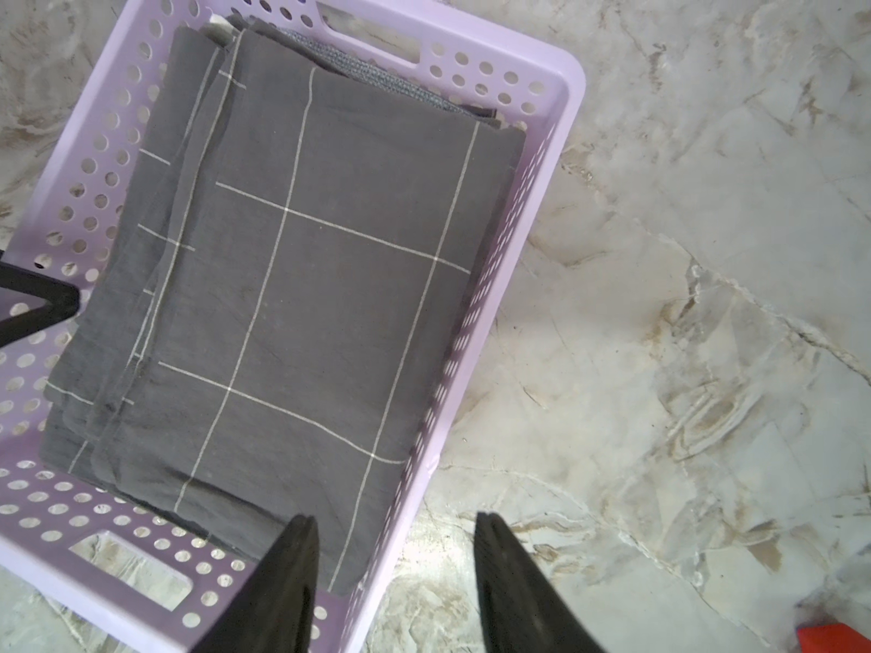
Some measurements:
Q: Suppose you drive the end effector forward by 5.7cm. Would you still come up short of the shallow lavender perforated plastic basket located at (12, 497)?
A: yes
